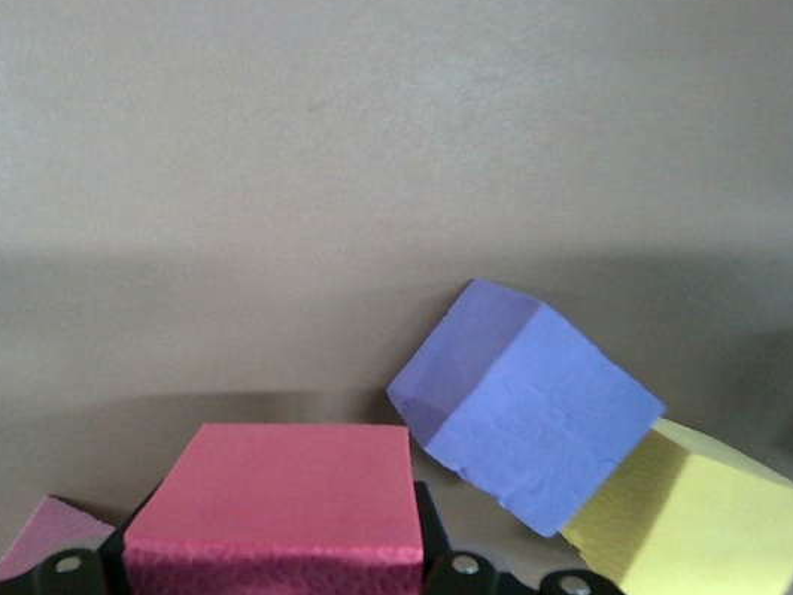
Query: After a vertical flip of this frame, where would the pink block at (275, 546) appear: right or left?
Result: Left.
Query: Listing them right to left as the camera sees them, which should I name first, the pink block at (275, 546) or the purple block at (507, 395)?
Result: The purple block.
